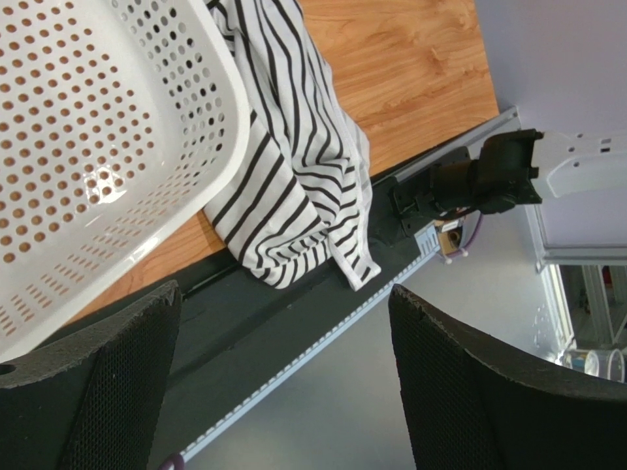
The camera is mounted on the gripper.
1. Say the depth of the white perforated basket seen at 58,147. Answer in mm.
Roughly 305 mm.
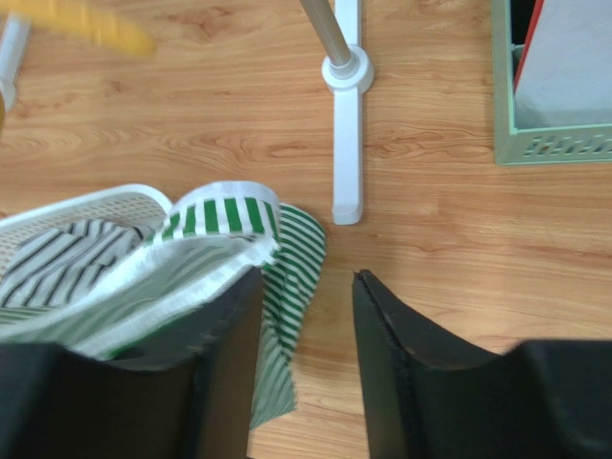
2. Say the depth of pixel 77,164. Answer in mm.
Roughly 613 mm.
